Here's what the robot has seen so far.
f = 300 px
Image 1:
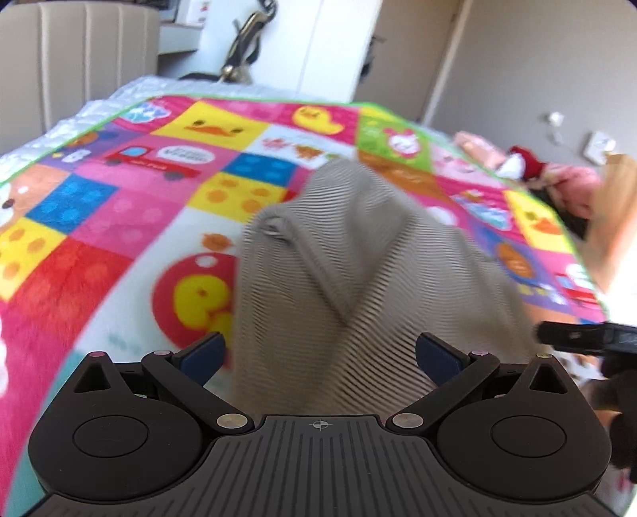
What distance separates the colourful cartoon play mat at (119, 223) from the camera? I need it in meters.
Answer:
0.251 m
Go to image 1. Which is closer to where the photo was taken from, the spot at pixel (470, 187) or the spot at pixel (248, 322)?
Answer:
The spot at pixel (248, 322)
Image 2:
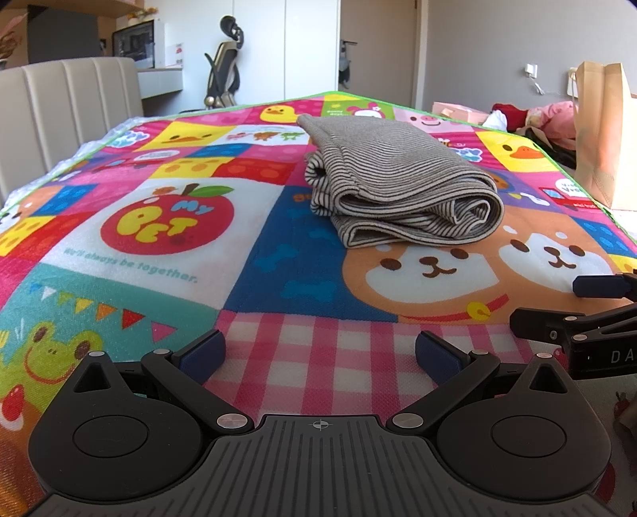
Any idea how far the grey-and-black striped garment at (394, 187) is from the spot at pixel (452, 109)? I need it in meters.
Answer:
1.062 m
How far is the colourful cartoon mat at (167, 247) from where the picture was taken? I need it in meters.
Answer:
0.214 m
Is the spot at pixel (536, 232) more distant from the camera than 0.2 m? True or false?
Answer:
True
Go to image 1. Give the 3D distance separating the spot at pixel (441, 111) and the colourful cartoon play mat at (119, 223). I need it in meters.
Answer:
2.864 m
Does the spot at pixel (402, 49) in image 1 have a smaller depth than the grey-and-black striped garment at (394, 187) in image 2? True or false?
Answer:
False
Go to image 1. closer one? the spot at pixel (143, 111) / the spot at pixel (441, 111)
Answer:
The spot at pixel (143, 111)
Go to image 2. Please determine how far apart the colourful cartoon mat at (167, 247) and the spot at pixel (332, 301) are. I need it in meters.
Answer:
0.136 m
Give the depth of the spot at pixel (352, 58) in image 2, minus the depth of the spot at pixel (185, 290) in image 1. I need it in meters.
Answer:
1.971 m
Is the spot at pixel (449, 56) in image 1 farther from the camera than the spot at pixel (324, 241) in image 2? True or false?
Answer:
True
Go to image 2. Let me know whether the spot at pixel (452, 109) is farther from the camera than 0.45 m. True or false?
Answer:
True
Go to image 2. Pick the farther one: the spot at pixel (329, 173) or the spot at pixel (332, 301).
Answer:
The spot at pixel (329, 173)
